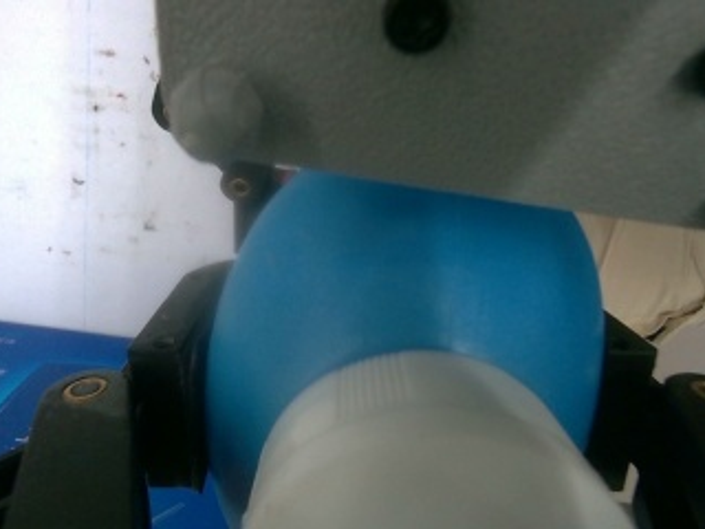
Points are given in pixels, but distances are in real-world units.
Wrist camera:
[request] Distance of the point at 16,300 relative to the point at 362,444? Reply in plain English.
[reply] Estimated: 32.2 centimetres.
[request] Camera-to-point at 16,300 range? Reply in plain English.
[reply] I'd say 29.1 centimetres.
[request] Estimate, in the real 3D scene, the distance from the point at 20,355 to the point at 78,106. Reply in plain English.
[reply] Somewhere around 15.0 centimetres.
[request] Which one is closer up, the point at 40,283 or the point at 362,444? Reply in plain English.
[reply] The point at 362,444 is in front.
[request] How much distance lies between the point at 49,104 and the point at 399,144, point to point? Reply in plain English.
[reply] My estimate is 29.4 centimetres.
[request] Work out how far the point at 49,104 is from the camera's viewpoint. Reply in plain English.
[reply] It's 26.8 centimetres away.
